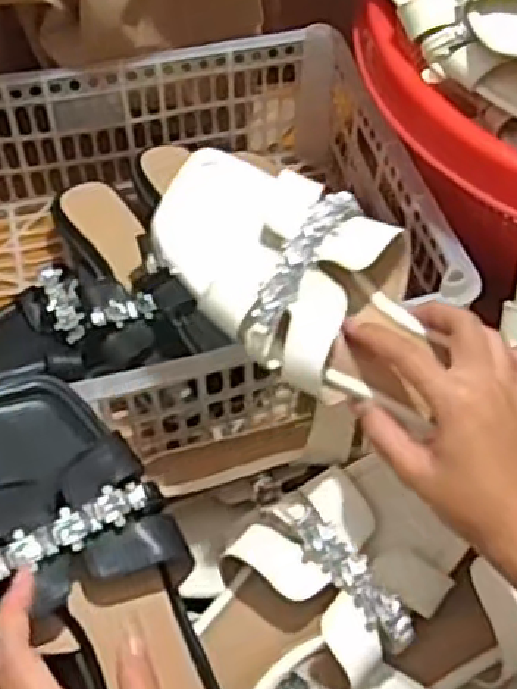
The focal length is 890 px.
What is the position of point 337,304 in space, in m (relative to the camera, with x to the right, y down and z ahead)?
(0.041, -0.021, 0.464)

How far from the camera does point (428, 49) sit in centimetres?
58.4

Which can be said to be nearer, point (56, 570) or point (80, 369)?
point (56, 570)

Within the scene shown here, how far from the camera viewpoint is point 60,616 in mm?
496

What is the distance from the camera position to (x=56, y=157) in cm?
77.9

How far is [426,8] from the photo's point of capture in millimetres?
582

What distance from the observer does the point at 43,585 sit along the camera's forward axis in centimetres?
46.9

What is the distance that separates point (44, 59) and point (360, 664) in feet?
1.753

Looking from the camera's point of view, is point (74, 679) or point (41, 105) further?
point (41, 105)

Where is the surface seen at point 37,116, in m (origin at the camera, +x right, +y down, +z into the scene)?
(-0.184, -0.191, 0.740)

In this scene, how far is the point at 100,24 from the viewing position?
0.681m

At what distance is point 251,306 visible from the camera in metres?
0.465

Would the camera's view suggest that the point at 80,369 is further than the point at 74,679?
Yes

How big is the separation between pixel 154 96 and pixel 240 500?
354mm

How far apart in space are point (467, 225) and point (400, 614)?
26.2 centimetres

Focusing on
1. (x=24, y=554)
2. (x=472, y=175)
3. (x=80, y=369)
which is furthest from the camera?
(x=80, y=369)

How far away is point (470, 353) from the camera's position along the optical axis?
45.6cm

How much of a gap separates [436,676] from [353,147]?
0.412 meters

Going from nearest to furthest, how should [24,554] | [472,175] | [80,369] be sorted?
[24,554] → [472,175] → [80,369]

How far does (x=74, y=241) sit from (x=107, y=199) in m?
0.046

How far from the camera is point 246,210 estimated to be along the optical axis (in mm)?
488

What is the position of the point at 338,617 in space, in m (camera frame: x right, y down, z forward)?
(0.044, 0.142, 0.498)
